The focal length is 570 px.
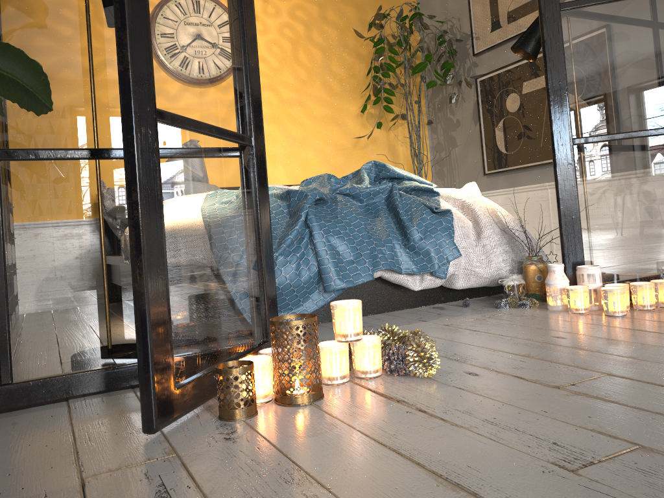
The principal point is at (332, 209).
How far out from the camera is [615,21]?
2277 millimetres

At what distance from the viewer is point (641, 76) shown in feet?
7.37

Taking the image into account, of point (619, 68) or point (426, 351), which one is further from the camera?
point (619, 68)

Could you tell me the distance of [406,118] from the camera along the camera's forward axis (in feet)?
15.7

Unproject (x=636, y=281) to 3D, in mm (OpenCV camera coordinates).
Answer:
(1168, 276, 2202)

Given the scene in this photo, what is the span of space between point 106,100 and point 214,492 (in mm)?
1100

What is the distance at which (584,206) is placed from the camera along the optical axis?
7.57ft

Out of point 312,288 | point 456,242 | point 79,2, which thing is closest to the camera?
point 79,2

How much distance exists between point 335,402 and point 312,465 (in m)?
0.33

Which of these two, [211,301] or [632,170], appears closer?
[211,301]

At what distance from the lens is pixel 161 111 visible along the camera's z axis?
1246 millimetres

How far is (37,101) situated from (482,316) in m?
1.76

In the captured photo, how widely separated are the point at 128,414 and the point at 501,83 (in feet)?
12.8

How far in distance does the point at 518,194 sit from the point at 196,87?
348 cm

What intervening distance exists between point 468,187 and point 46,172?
2.00 meters

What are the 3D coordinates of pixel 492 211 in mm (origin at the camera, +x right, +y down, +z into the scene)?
(771, 6, 2755)

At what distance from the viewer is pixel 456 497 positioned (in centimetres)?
79

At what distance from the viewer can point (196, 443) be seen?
108 cm

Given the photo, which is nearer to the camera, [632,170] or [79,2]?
[79,2]

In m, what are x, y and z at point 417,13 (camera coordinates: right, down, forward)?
(0.66, -1.51, 4.43)

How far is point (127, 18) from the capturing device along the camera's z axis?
115 cm

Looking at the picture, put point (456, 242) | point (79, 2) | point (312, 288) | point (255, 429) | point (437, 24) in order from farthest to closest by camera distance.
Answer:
point (437, 24), point (456, 242), point (312, 288), point (79, 2), point (255, 429)

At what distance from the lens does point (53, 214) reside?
4.88ft
